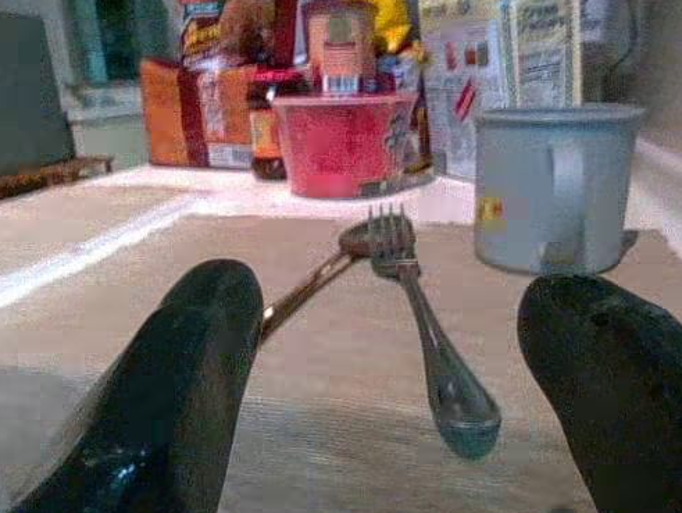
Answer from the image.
- the spot at (441,298) z distance from camera: 26 cm
- the spot at (160,364) vs the spot at (334,317) closest: the spot at (160,364)
- the spot at (254,203) distance to camera: 47 cm
- estimated depth of the spot at (559,344): 9 cm
- the spot at (357,426) vs the spot at (13,465) closest: the spot at (357,426)
